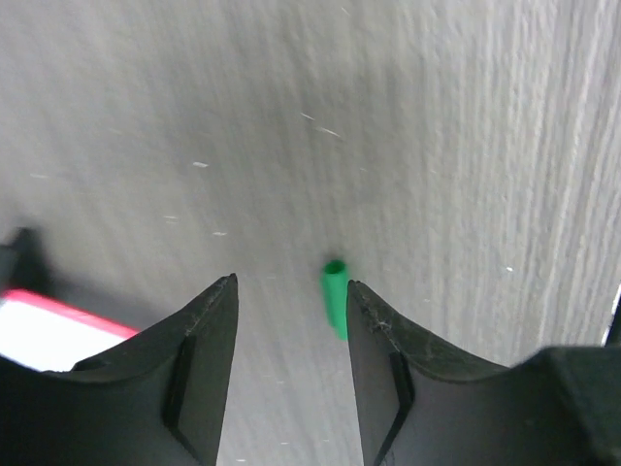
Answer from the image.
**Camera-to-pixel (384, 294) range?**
approximately 20.2 cm

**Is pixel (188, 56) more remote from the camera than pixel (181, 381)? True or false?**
true

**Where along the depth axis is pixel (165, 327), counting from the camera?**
approximately 9.6 cm

